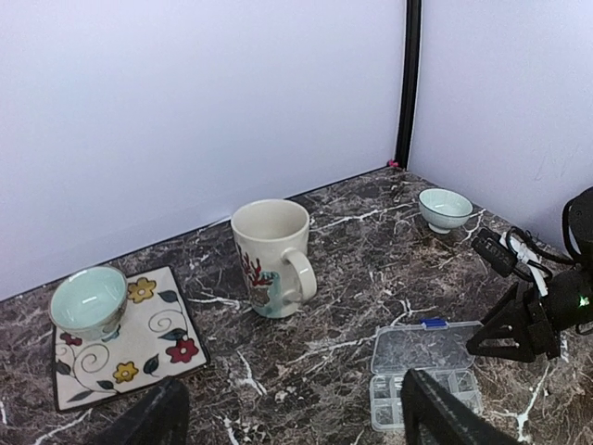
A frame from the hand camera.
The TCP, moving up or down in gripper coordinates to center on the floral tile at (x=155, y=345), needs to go 8in down.
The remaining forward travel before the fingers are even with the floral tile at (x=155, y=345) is 8in.
